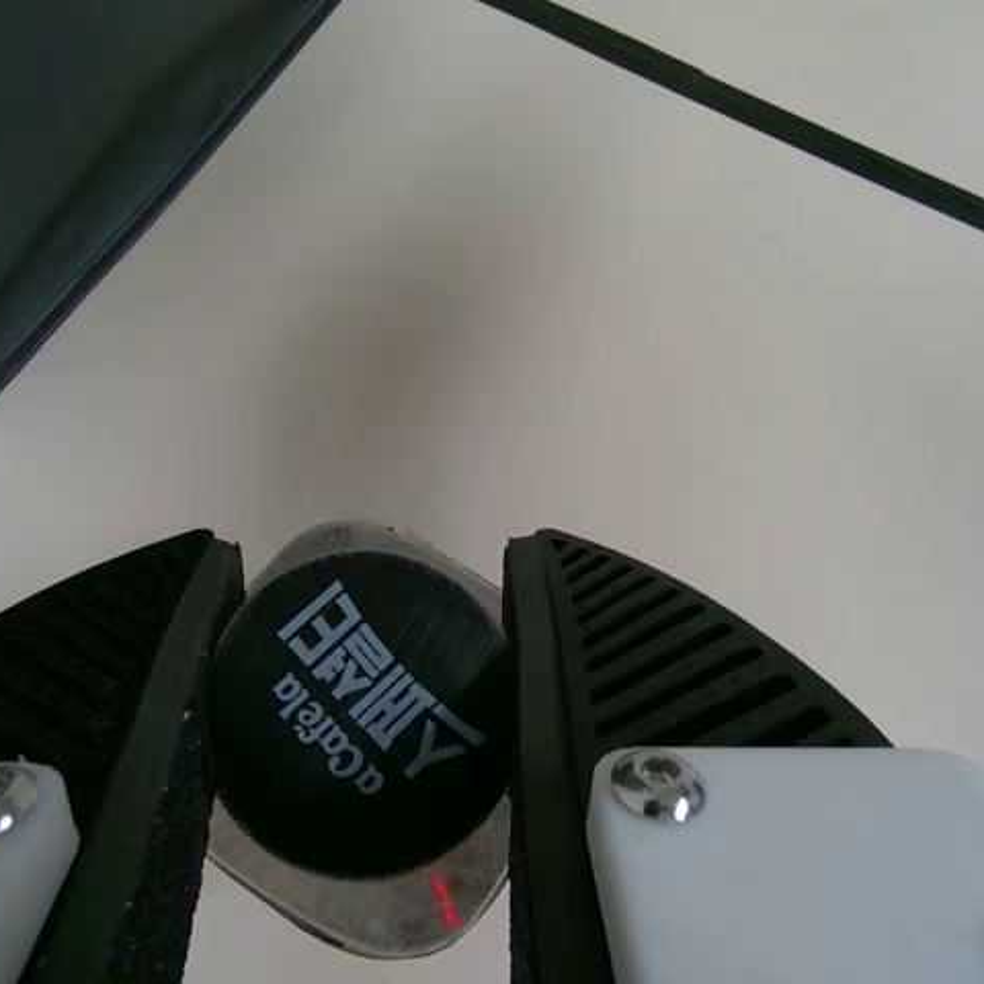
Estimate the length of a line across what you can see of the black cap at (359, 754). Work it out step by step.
True span ≈ 3.9 cm
Edges: (359, 552), (359, 876)
Span in the image = 876 − 552 = 324 px
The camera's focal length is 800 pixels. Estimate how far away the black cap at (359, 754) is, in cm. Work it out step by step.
Distance from the camera = focal length × true span ÷ span in the image = 800 × 3.9 ÷ 324 = 9.6 cm
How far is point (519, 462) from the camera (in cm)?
28.5
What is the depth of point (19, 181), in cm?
25.5
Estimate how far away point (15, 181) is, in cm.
25.4
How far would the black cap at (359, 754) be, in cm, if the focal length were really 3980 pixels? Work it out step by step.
Distance from the camera = focal length × true span ÷ span in the image = 3980 × 3.9 ÷ 324 = 47.9 cm
